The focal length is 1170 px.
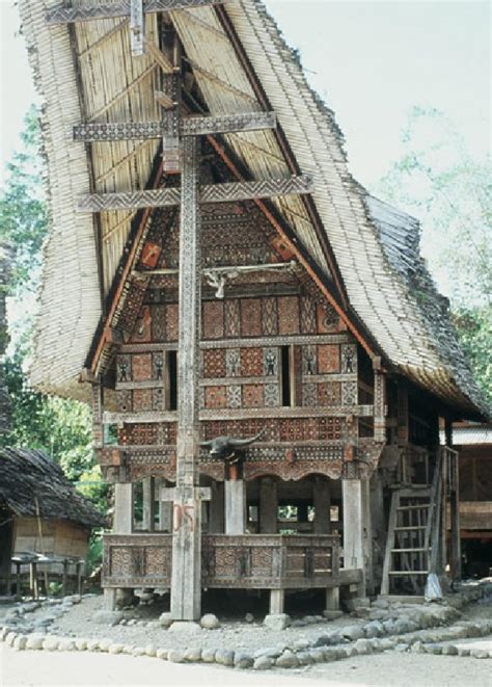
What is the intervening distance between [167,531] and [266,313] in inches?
152

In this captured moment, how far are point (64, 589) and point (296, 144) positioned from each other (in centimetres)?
956

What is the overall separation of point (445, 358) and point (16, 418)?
1447cm

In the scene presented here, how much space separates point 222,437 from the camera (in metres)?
16.6

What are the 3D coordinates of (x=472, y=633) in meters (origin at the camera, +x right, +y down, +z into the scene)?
(2.78, 3.54, 14.27)

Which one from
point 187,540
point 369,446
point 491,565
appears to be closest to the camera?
point 187,540

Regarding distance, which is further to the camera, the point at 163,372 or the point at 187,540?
the point at 163,372

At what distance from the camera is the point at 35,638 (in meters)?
13.0

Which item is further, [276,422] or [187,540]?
[276,422]

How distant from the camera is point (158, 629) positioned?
13781 millimetres

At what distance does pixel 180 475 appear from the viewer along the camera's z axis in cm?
1434

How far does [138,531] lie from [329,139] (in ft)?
22.3

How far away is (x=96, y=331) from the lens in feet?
58.3

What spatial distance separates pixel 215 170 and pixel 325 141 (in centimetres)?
235

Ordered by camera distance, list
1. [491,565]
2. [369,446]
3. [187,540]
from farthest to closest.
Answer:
[491,565], [369,446], [187,540]

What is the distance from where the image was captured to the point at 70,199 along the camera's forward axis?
1703 cm

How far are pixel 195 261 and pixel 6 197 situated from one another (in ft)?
51.9

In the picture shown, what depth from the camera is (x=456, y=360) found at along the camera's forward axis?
18.9 meters

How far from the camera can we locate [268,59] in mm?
15516

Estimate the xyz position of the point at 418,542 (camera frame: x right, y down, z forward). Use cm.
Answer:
(294, 337, 1984)

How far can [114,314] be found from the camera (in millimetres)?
17656

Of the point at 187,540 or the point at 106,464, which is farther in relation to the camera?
the point at 106,464

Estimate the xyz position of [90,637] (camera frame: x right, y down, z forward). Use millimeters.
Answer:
(-1763, 3336, 13242)
